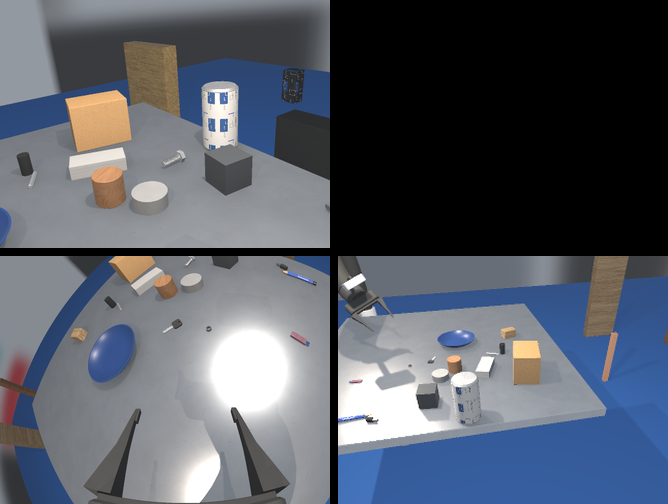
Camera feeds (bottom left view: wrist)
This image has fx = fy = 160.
<question>Between the cap seen at (191, 283) and the bowl seen at (111, 353), how far is it, in inches?</question>
<answer>9.9 inches.</answer>
<question>Between the cylinder seen at (166, 286) and the key seen at (174, 325), how far is it, in inches?</question>
<answer>4.0 inches.</answer>
<question>Between the pencil seen at (300, 277) and the plug seen at (299, 339), how far is it, in inches?</question>
<answer>7.5 inches.</answer>
<question>Between the nut seen at (208, 327) and the spot at (212, 287), how far is it, in inches?</question>
<answer>4.8 inches.</answer>
<question>Between the spot at (45, 433) and the spot at (205, 441), how far is it, in inches?</question>
<answer>21.4 inches.</answer>
<question>Between the spot at (282, 291) and the spot at (280, 364), how far is it, in inches?</question>
<answer>7.2 inches.</answer>
<question>please estimate depth for the key seen at (174, 325)
(in inches)</question>
<answer>12.3 inches.</answer>
<question>What's the camera depth reading for the pencil seen at (300, 277), in inches?</question>
<answer>8.5 inches.</answer>
